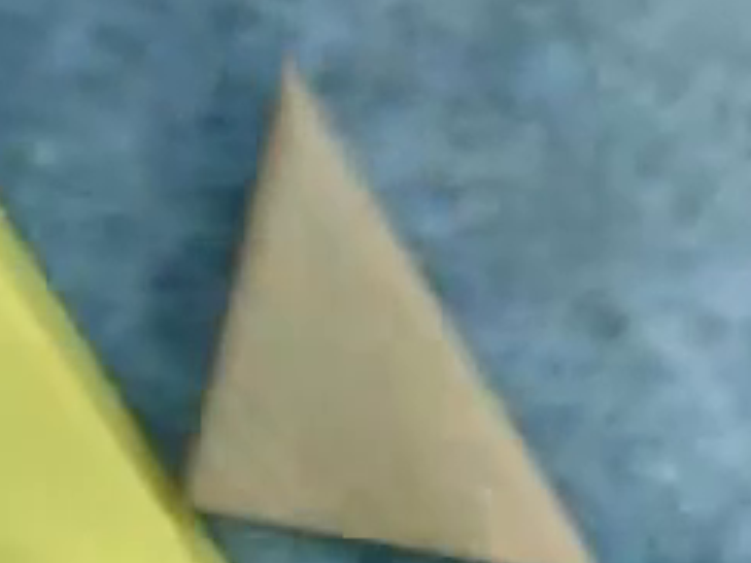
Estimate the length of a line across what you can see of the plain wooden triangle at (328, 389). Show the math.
Actual size ≈ 2.3 cm
Endpoints: (186, 475), (448, 317)
Size in the image = √((448 − 186)² + (475 − 317)²) = 306 px
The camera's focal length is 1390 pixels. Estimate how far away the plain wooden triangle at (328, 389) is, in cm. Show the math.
Distance = focal length × actual size / size in the image = 1390 × 2.3 / 306 = 10.4 cm
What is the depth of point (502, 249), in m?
0.108
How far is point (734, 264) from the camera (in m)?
0.108
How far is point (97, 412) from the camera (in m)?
0.108
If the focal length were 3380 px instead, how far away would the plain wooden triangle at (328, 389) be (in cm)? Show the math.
Distance = focal length × actual size / size in the image = 3380 × 2.3 / 306 = 25.4 cm
